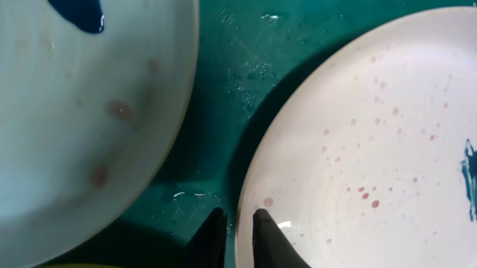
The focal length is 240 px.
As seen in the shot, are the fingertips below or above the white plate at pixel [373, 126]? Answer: Below.
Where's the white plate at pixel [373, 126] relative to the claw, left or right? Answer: Right.
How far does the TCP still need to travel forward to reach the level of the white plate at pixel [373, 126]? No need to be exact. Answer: 3 centimetres.
